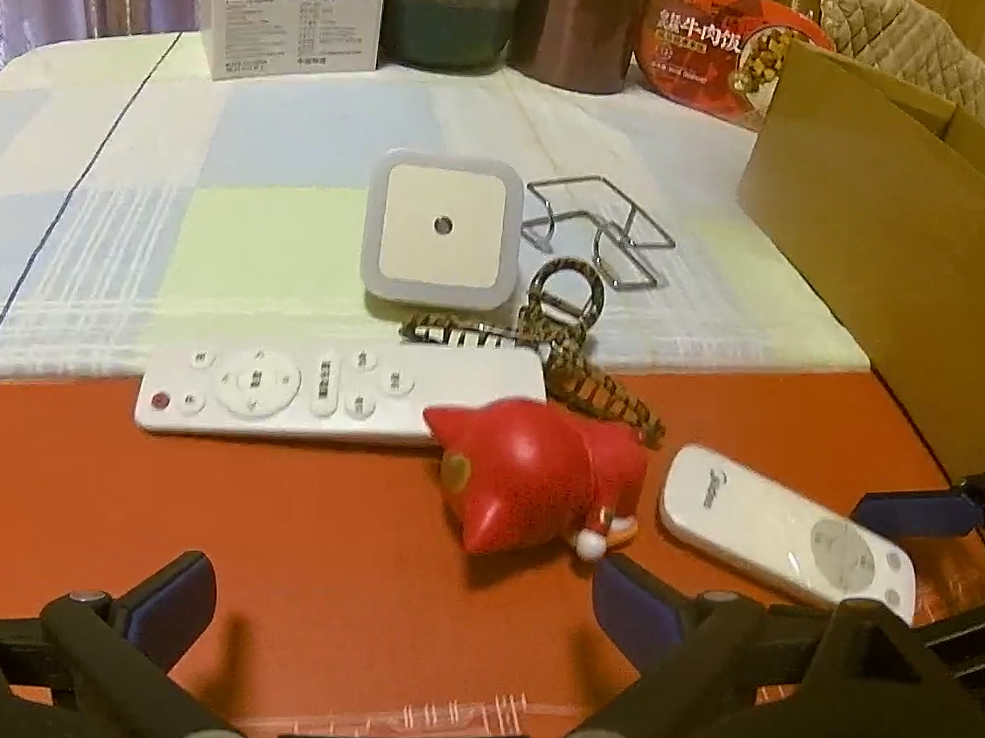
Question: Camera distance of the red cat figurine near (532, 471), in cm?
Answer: 18.2 cm.

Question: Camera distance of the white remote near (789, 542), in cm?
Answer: 19.9 cm.

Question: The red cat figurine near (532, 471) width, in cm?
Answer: 4.2 cm.

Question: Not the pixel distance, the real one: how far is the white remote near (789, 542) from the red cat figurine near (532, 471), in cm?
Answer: 10.6 cm.

